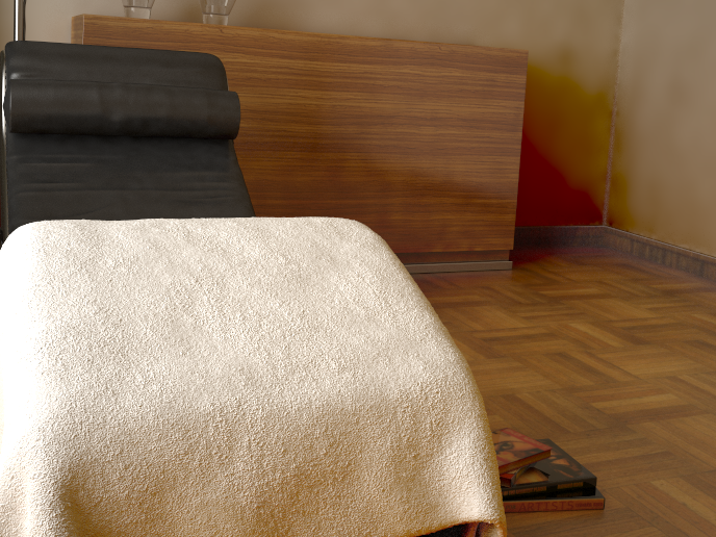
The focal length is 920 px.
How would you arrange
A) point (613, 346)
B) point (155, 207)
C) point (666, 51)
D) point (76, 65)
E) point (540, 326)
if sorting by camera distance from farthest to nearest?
point (666, 51)
point (540, 326)
point (613, 346)
point (76, 65)
point (155, 207)

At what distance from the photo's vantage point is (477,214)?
364 cm

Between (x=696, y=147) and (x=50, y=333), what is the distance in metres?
3.23

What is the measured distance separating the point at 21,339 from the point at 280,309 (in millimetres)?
342

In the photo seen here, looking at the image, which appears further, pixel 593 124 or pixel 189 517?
pixel 593 124

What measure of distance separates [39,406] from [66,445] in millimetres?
66

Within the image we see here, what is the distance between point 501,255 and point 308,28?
121cm

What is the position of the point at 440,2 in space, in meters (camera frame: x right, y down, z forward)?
(0.35, -1.14, 3.85)

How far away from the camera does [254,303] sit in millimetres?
1352

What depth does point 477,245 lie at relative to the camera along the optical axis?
3669mm

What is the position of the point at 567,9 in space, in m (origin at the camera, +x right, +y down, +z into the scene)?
(0.96, -1.19, 4.09)

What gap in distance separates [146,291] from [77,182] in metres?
1.02

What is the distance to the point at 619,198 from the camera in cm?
431

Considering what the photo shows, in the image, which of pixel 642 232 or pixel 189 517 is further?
pixel 642 232

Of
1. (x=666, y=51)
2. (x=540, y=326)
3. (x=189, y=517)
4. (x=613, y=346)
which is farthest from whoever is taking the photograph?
(x=666, y=51)

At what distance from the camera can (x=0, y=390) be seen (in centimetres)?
133

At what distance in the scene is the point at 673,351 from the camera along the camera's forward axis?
108 inches

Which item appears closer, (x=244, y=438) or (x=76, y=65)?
(x=244, y=438)

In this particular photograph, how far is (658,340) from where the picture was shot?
2841 millimetres

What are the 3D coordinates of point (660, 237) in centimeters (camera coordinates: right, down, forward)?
(136, -13, 405)

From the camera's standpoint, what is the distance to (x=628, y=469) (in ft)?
6.25

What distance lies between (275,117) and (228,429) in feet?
7.25

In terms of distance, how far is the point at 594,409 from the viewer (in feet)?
7.34
